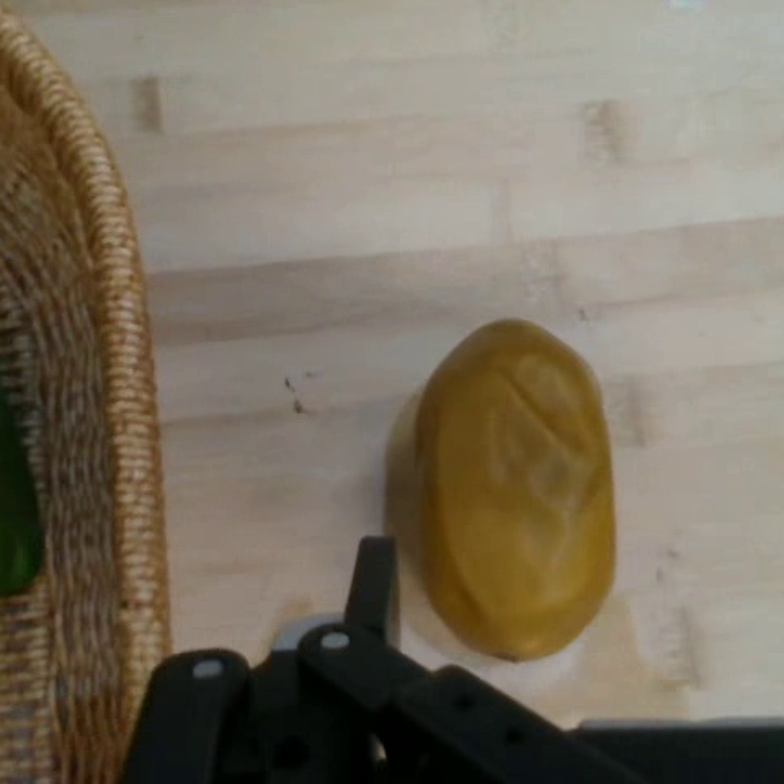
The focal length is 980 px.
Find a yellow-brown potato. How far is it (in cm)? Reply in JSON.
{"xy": [513, 441], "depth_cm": 25.0}
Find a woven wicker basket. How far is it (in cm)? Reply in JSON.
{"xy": [23, 686], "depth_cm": 27.6}
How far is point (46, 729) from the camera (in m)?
0.273
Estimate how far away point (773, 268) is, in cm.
32.4
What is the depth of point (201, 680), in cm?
11.9
